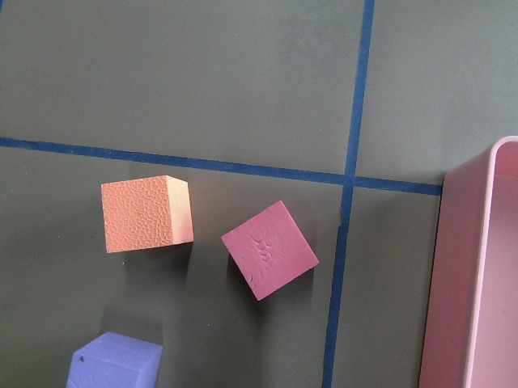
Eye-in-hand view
the orange cube seen at (146, 210) measured width: 7.9 cm.
the orange cube seen at (146, 210) depth estimate: 32.0 cm.
